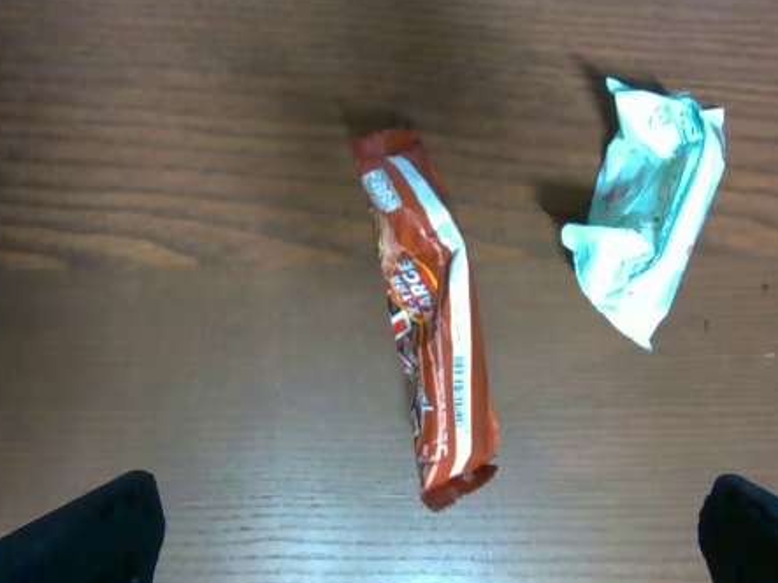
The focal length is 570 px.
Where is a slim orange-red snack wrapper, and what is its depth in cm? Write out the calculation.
Location: (425, 264)
Endpoints: (396, 130), (468, 492)
Span in pixels = sqrt((468 - 396)^2 + (492 - 130)^2) = 369 px
Physical span ≈ 16.7 cm
Distance = focal length * physical span / span in pixels = 570 * 16.7 / 369 = 25.8 cm
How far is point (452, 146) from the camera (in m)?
0.287
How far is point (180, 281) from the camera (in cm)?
27.3
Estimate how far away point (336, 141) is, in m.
0.282
